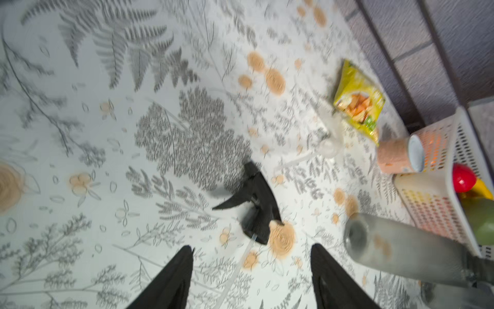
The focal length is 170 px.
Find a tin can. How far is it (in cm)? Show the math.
Location: (400, 153)
Edge pixels: (399, 139), (401, 173)
Size in the image = sqrt((401 - 399)^2 + (173 - 139)^2) = 34 px
Physical size: about 6.8 cm
Distance from the camera = focal length * physical size / size in the image = 170 * 6.8 / 34 = 34.0 cm
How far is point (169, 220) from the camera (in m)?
0.178
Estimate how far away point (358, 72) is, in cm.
33.3
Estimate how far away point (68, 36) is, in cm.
15.6
